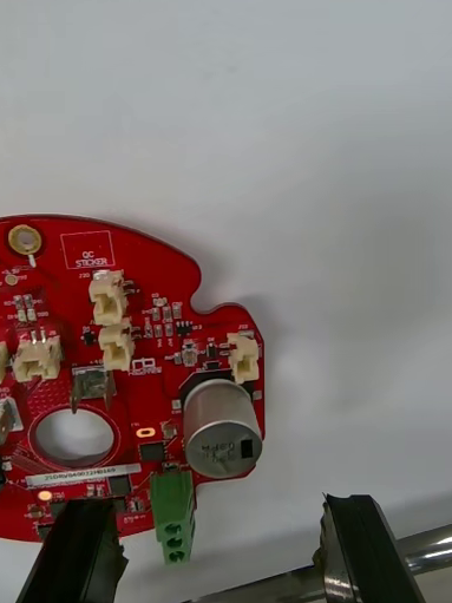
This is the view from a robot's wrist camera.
lens-to-round red circuit board at (95, 387) distance: 0.10 m
